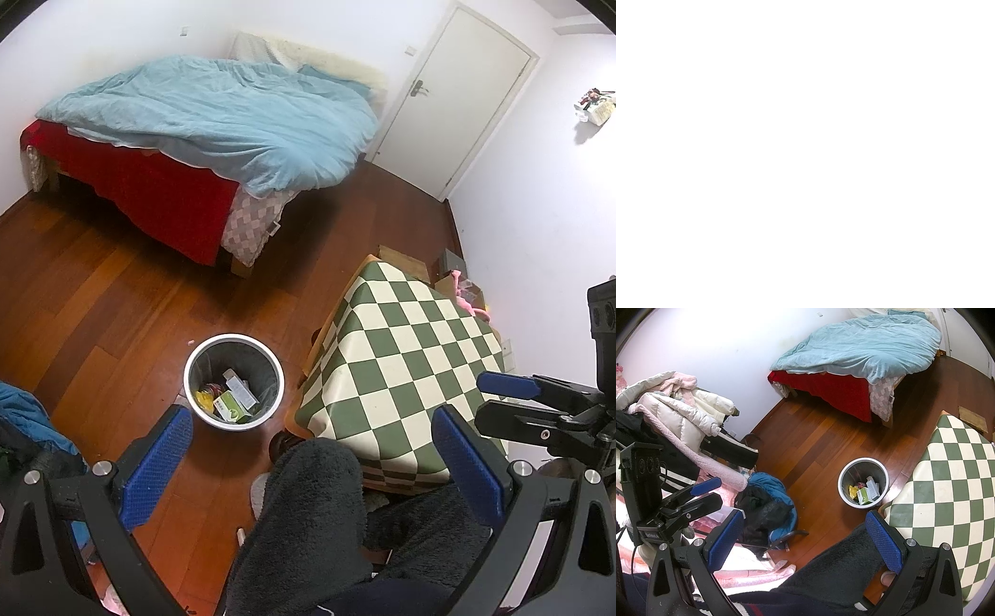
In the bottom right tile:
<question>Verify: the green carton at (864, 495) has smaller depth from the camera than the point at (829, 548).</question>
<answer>No</answer>
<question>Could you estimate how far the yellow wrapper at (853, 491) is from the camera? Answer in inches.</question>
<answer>29.0 in</answer>
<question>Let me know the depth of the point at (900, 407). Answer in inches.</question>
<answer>37.2 in</answer>
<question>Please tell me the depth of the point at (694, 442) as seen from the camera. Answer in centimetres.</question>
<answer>57.0 cm</answer>
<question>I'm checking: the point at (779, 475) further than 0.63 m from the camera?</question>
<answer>Yes</answer>
